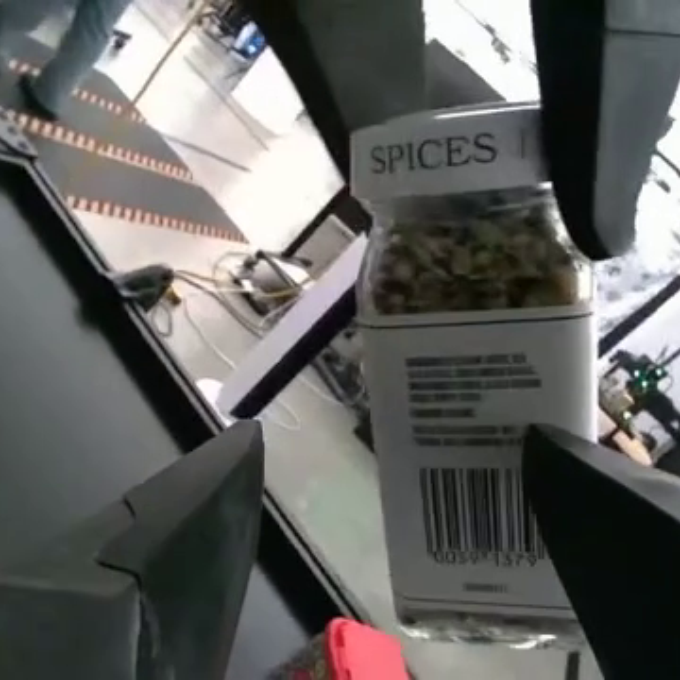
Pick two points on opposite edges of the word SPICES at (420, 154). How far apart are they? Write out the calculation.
Real span ≈ 2.2 cm
Edge pixels: (371, 160), (495, 147)
Span in pixels = √((495 - 371)² + (160 - 147)²) = 125 px
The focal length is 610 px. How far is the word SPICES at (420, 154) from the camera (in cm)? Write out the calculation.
Depth = focal length × real span / span in pixels = 610 × 2.2 / 125 = 10.7 cm
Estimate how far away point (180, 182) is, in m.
3.454
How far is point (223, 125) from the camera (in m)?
4.285
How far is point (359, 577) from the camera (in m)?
1.997
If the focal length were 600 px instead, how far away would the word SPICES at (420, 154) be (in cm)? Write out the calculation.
Depth = focal length × real span / span in pixels = 600 × 2.2 / 125 = 10.6 cm
